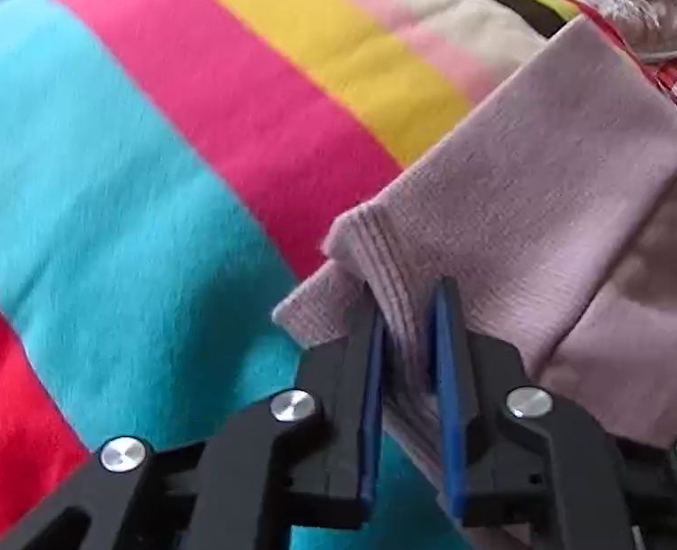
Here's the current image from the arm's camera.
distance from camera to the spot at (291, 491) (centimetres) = 7
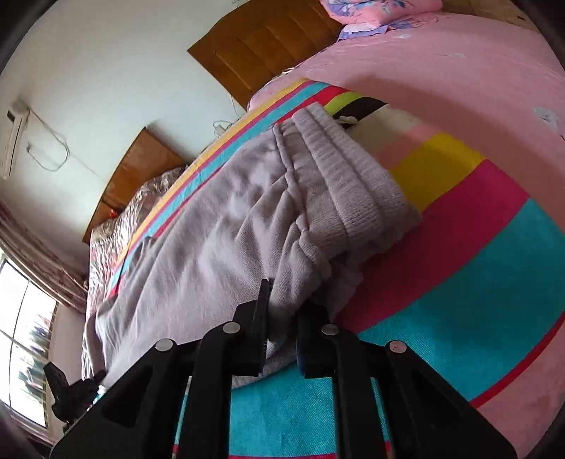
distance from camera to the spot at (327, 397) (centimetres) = 9
